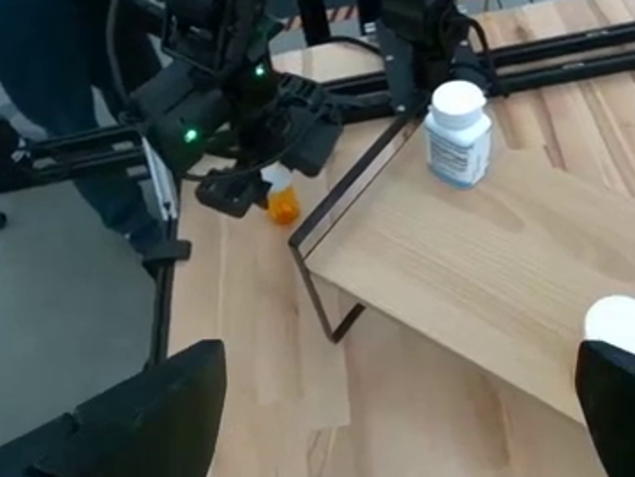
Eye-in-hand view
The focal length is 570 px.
- If one arm comes in from the left edge of the photo and another from the right, which arm is nearer to the white bottle at [457, 124], right or left?
A) left
B) right
- B) right
- Should someone who says the white bottle at [457, 124] appears left of the gripper in the wrist camera view be corrected?
A) yes
B) no
- A) yes
